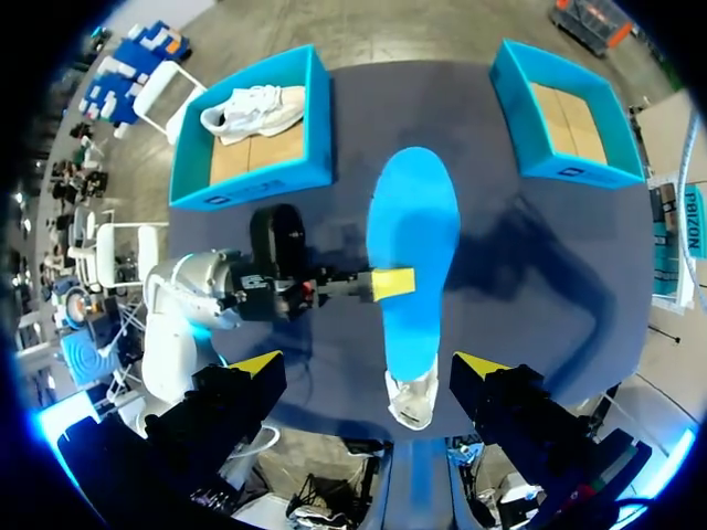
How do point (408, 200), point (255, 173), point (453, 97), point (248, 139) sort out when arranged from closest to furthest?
point (408, 200)
point (255, 173)
point (453, 97)
point (248, 139)

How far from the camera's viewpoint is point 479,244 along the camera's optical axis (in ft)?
1.41

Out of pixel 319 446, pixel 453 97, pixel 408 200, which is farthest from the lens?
pixel 319 446

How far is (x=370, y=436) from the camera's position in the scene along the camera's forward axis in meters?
0.51

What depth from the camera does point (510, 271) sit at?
1.388 ft

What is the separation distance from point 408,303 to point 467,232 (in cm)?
28.6

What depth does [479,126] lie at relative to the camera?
0.40 metres

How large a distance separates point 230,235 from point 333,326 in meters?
0.34

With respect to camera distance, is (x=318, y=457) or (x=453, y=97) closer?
(x=453, y=97)

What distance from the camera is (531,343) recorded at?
1.406ft

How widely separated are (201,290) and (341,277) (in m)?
0.15

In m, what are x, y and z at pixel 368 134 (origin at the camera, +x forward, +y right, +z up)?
(0.435, -0.001, 0.293)

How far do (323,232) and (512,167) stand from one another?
436 millimetres

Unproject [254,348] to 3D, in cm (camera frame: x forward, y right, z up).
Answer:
(53.1, -29.7, -20.0)

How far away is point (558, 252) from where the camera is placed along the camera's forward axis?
39.9 cm

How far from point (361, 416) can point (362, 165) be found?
1.934ft

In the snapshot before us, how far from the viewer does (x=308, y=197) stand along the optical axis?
0.47 metres

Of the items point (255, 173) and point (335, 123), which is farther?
point (335, 123)

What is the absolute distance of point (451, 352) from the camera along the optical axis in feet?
1.50

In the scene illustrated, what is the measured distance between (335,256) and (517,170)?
0.44m

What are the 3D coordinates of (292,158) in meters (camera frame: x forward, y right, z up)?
(0.460, -0.173, 0.255)

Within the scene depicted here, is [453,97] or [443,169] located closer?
[443,169]

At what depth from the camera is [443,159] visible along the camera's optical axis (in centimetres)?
42.0
